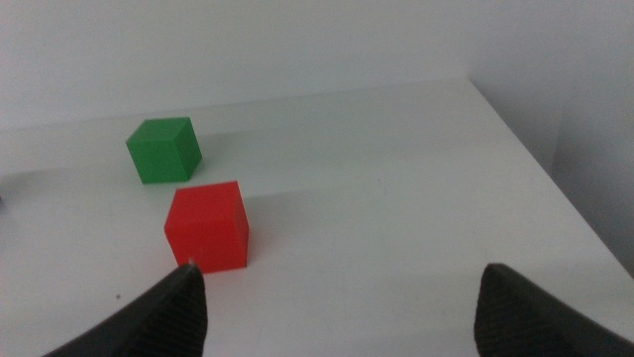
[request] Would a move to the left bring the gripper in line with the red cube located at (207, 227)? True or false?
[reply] true
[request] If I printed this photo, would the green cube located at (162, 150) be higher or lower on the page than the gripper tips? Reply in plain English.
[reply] The green cube located at (162, 150) is higher in the photo.
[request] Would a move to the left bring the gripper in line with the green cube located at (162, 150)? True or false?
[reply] true
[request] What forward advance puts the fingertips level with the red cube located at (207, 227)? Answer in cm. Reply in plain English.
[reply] The approach-axis offset between the TCP and the red cube located at (207, 227) is 18.7cm.
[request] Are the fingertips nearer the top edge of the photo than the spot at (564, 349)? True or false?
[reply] True.
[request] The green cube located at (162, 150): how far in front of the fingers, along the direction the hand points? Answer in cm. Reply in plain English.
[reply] The axial distance from the jaws to the green cube located at (162, 150) is 32.9cm.
